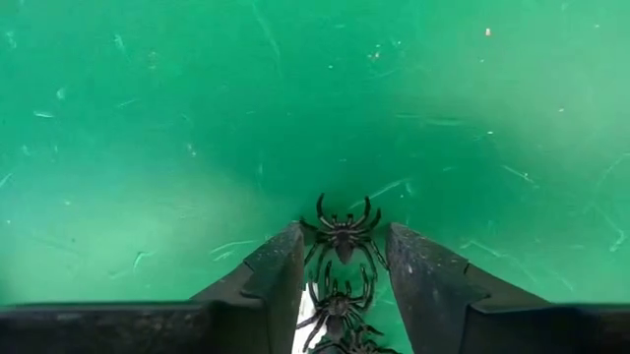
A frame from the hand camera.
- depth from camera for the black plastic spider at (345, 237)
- 0.106 m.
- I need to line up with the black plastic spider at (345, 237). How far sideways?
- Left 0.001 m.
